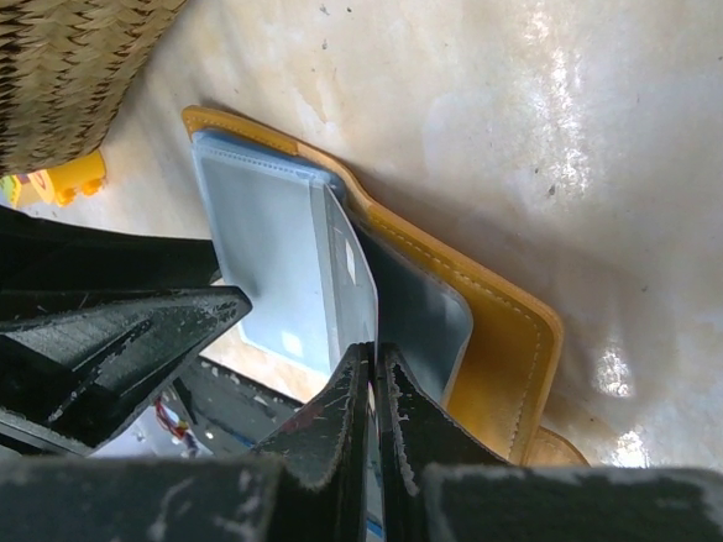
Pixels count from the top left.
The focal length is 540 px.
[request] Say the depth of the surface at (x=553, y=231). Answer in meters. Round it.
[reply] about 0.11 m
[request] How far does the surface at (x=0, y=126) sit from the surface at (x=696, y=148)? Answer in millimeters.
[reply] about 221 mm
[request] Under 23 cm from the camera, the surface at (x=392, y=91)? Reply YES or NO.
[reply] YES
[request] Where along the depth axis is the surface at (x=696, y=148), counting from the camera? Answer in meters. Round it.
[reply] about 0.08 m
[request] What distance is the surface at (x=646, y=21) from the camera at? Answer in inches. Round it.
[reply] about 3 in
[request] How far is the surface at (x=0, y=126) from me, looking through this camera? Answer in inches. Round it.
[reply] about 8 in
